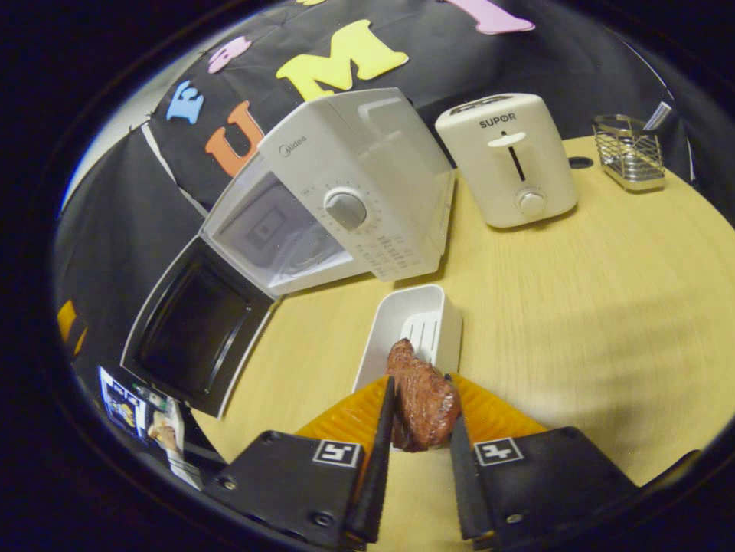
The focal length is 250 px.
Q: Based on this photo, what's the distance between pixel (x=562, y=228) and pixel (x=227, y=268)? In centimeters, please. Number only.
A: 56.2
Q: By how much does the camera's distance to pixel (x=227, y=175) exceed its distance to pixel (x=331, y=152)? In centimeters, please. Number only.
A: 61.8
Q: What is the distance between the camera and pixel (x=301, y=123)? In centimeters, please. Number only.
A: 17.0
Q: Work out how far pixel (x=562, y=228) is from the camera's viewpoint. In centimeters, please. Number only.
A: 21.0
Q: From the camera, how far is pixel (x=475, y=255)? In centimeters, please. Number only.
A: 27.3
